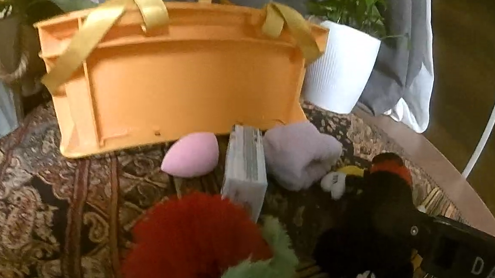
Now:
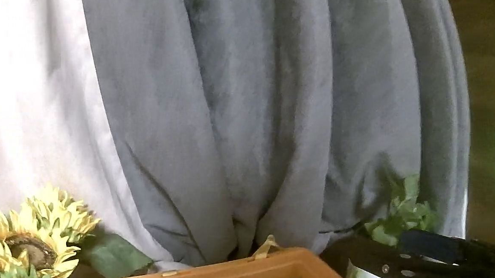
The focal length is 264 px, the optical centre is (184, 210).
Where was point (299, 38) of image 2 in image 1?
out of view
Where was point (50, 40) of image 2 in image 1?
out of view
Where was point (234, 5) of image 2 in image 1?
out of view
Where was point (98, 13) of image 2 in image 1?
out of view
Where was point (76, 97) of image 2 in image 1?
out of view
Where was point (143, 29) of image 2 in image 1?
out of view
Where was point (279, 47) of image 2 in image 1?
out of view
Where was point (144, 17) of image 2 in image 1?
out of view
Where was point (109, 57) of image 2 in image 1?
out of view
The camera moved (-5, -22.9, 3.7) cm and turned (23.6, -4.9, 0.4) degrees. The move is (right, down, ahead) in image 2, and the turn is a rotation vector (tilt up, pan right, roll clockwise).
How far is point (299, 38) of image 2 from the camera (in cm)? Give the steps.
Match in image 1: out of view, so can't triangulate
Depth ≈ 27.3 cm
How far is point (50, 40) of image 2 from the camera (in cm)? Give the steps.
Match in image 1: out of view, so can't triangulate
Depth ≈ 25.5 cm
